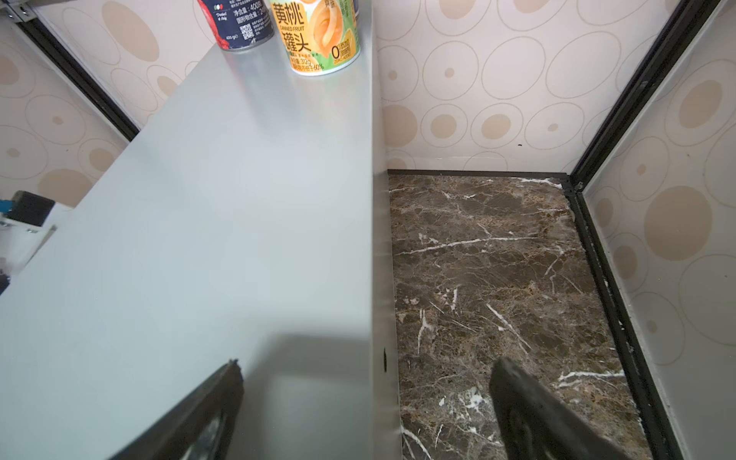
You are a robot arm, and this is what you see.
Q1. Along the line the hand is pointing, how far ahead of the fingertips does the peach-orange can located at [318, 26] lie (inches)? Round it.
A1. 8 inches

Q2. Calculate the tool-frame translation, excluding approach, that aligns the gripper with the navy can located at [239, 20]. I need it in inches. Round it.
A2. left by 6 inches / up by 6 inches

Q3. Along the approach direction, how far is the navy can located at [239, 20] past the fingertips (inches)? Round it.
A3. 12 inches

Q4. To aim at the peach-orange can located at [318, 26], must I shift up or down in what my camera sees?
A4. up

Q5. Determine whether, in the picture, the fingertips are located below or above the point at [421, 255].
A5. below

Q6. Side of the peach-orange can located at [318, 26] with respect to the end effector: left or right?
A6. left

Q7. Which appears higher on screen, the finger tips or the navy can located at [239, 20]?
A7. the navy can located at [239, 20]

